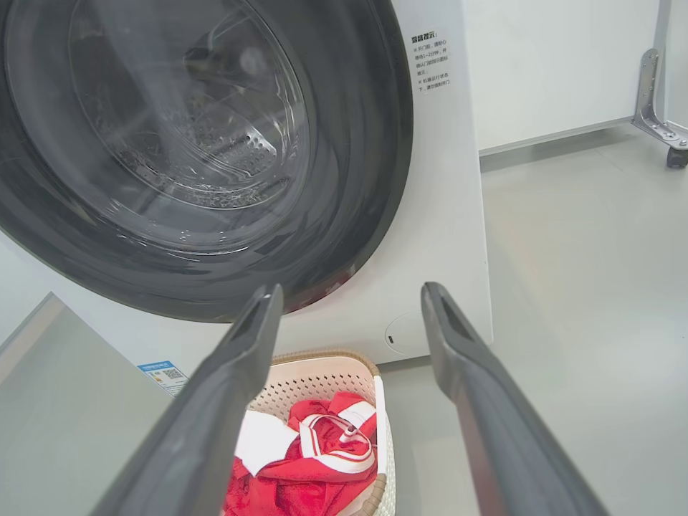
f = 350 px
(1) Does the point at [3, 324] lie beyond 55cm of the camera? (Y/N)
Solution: Y
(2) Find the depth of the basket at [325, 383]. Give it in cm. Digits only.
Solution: 51.5
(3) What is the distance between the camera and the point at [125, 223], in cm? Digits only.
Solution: 46.3
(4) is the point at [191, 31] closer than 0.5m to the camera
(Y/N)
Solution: Y
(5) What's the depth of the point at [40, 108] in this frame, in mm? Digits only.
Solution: 389
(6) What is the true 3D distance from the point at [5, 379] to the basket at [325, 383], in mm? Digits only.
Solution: 1106
